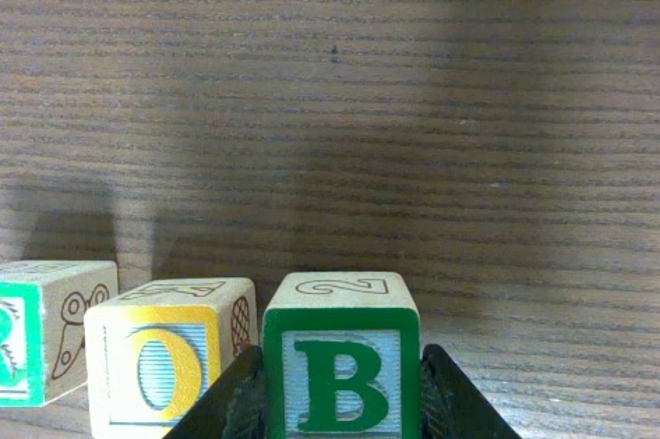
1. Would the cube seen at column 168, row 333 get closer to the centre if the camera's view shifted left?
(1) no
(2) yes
(2)
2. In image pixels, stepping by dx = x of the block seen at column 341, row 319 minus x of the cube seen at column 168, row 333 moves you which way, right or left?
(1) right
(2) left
(1)
